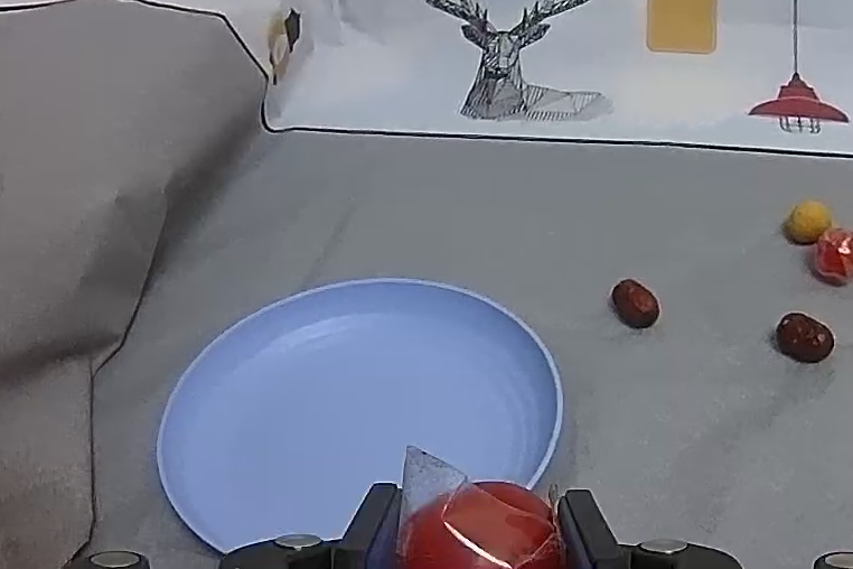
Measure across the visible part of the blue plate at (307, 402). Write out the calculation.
Physical span ≈ 20.0 cm
Edge pixels: (157, 458), (550, 354)
Apparent span = √((550 − 157)² + (458 − 354)²) = 407 px
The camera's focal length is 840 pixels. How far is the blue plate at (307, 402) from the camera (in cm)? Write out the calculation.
Depth = focal length × physical span / apparent span = 840 × 20.0 / 407 = 41.3 cm
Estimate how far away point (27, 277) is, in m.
0.397
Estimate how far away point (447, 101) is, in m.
0.689
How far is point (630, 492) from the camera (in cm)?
37.1
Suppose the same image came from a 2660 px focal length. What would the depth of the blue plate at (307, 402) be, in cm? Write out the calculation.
Depth = focal length × physical span / apparent span = 2660 × 20.0 / 407 = 130.7 cm
